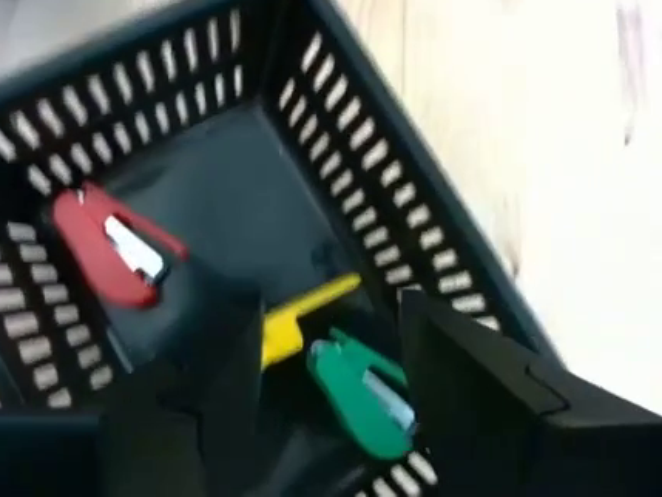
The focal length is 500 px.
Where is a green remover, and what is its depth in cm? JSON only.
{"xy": [360, 394], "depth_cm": 15.9}
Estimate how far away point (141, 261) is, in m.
0.156
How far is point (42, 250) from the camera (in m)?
0.153
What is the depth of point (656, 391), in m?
0.191
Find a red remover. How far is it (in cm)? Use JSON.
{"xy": [114, 244], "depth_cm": 15.4}
